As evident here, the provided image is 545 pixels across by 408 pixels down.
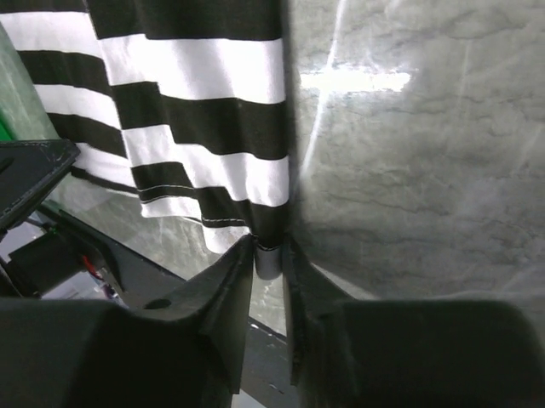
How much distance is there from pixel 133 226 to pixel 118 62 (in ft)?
0.549

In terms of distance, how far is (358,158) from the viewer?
0.345 feet

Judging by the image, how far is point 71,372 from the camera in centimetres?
3.1

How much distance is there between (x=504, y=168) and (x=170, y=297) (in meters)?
0.087

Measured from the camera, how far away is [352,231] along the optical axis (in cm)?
12.3

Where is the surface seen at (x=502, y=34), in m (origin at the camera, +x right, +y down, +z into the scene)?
(0.046, -0.035, 0.068)

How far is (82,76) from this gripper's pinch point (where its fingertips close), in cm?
13.6

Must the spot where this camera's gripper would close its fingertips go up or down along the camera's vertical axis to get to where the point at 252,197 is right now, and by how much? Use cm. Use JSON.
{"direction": "up", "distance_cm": 2.0}

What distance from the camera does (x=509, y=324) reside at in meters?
0.032

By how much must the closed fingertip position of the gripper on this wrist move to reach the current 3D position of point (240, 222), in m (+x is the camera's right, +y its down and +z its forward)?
(-0.012, -0.010, -0.001)

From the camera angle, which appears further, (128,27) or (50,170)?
(50,170)

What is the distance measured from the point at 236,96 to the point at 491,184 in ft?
0.265

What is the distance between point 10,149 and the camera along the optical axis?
0.679 feet

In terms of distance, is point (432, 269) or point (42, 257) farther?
point (42, 257)

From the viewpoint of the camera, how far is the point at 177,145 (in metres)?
0.134

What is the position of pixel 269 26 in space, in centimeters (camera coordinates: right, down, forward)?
(-0.3, -5.0, 9.4)

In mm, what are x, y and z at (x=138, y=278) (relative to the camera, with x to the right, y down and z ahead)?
(-143, 77, 338)

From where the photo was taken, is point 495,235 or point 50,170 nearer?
point 495,235

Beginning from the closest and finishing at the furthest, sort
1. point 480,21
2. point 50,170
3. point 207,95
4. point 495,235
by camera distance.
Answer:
1. point 480,21
2. point 495,235
3. point 207,95
4. point 50,170

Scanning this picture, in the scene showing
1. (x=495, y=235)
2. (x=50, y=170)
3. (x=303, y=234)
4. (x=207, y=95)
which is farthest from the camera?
(x=50, y=170)

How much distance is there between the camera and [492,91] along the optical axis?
0.074m

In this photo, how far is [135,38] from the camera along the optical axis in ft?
0.422

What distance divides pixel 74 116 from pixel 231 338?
184 mm

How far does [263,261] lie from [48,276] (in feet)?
1.143

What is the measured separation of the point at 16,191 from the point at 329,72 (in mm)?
213

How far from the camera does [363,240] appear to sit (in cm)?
12.2

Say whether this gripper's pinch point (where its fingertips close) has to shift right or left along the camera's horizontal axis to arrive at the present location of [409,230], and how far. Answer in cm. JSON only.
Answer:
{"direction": "right", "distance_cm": 4.7}
